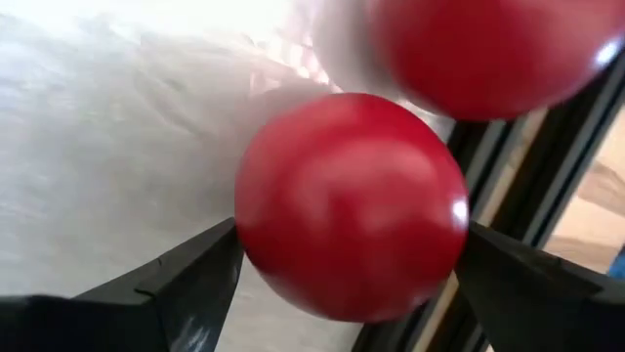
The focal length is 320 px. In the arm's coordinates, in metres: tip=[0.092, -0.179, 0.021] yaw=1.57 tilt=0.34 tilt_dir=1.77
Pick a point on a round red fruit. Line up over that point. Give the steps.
Round red fruit: pixel (349, 204)
Going straight down, the gripper lands at: (344, 231)
Offset right in the picture ≈ -0.012 m
Offset up in the picture ≈ 0.021 m
Picture right, in the arm's axes = (cos(yaw), sin(yaw)) = (cos(1.57), sin(1.57)) = (0.001, 1.000)
Picture up, in the arm's axes = (-sin(yaw), cos(yaw)) = (-1.000, 0.001)
Move = offset right * picture right + offset up * picture up = -0.012 * (0.001, 1.000) + 0.021 * (-1.000, 0.001) = (-0.021, -0.012) m
Target = tip + move = (0.092, -0.179) + (-0.021, -0.012) = (0.071, -0.191) m
Length of the move = sqrt((-0.021)^2 + (-0.012)^2) = 0.024 m
Lined up before moving (within 0.02 m)? 0.024 >= 0.02, so no
